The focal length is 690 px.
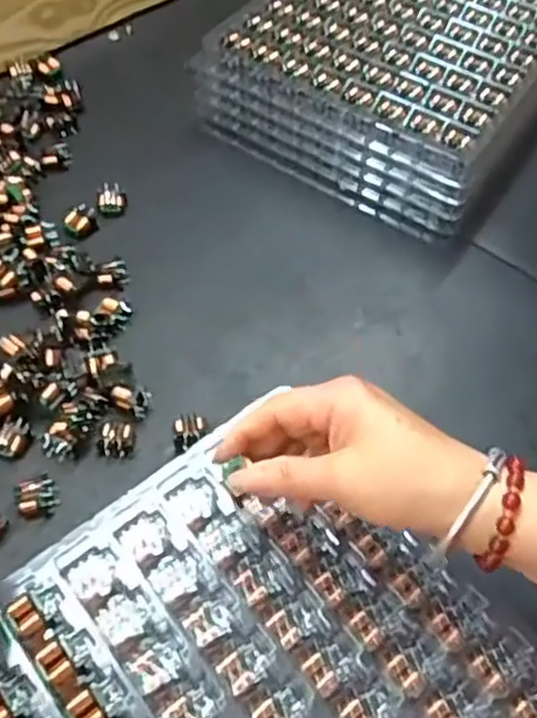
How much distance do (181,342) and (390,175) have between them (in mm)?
209

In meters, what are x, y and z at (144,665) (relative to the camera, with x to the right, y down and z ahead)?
(-0.061, 0.151, 0.346)

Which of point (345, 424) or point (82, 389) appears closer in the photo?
point (345, 424)

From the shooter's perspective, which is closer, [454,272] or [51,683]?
[51,683]

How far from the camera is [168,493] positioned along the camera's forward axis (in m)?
0.395

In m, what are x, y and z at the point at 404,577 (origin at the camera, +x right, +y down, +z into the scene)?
(0.074, 0.119, 0.376)

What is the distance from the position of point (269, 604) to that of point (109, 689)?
8.8cm

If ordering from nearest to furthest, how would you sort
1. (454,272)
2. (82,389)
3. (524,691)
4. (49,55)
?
(524,691) < (82,389) < (454,272) < (49,55)

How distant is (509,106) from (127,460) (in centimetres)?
39.3

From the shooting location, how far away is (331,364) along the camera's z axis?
472 millimetres

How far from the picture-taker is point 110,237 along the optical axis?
20.54 inches

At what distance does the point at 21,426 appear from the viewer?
0.424m

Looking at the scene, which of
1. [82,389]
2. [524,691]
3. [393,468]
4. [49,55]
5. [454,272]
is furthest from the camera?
[49,55]

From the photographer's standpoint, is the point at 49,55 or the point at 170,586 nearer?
the point at 170,586

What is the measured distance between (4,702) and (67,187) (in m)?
0.375

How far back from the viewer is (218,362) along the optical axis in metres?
0.470

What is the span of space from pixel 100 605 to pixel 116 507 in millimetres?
52

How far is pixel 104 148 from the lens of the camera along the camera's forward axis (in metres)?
0.579

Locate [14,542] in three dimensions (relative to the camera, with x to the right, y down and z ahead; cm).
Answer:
(-14.3, 10.3, 39.6)

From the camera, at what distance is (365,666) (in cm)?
34.9

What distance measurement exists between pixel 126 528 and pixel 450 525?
0.179 meters

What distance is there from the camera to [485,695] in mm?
340

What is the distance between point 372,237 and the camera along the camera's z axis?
55.4 centimetres
